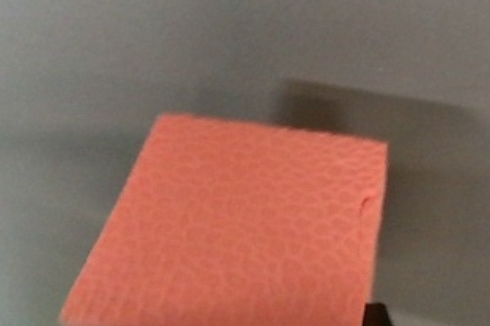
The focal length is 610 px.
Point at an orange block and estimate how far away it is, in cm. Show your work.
Position in the image: (220, 293)
Endpoints: (83, 272), (361, 309)
Span in the image = sqrt((361 - 83)**2 + (309 - 272)**2) = 280 px
Real span ~ 6.1 cm
Distance = focal length * real span / span in the image = 610 * 6.1 / 280 = 13.3 cm
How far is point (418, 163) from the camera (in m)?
0.192
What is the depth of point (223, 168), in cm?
14.9
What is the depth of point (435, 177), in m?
0.191
